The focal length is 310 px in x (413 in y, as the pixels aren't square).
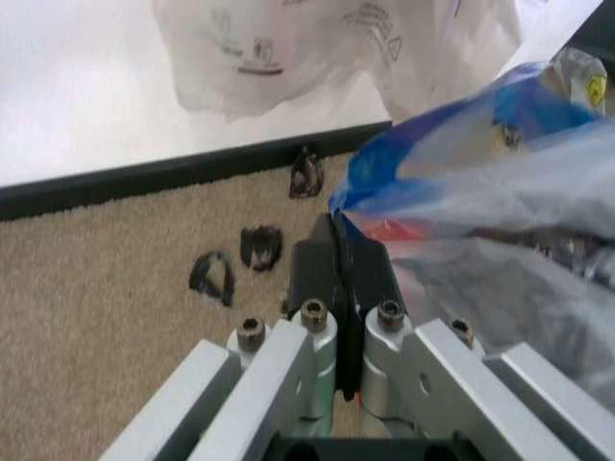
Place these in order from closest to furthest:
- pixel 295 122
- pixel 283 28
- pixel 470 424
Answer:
1. pixel 470 424
2. pixel 283 28
3. pixel 295 122

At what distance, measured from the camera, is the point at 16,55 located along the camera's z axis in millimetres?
266

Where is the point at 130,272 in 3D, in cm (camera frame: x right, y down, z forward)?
(-23.6, 4.0, 41.6)

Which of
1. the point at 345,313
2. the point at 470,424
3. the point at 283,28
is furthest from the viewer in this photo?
the point at 283,28

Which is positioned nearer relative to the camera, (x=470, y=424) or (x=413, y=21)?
(x=470, y=424)

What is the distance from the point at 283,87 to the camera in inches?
11.00

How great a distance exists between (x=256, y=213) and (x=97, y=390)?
0.265 meters

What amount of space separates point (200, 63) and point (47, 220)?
1.050ft

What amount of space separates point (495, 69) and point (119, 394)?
0.461m

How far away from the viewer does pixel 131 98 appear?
33.6 centimetres

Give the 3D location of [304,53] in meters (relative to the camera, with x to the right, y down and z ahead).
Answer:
(-0.002, -0.120, 0.277)

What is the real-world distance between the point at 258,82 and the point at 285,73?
0.026 meters

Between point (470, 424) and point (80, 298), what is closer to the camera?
point (470, 424)

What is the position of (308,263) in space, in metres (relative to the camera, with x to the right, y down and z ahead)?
(0.001, 0.008, 0.111)

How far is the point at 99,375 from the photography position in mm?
370

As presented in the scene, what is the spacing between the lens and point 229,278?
1.458 feet

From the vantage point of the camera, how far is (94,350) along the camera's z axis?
0.377 m

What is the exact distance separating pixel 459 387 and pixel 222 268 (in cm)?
41.5

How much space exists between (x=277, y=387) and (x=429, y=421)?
0.126ft

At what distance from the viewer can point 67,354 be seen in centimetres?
36.8

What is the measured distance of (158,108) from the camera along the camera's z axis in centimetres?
35.7

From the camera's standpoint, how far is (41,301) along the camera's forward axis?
0.379m

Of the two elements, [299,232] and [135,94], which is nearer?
[135,94]
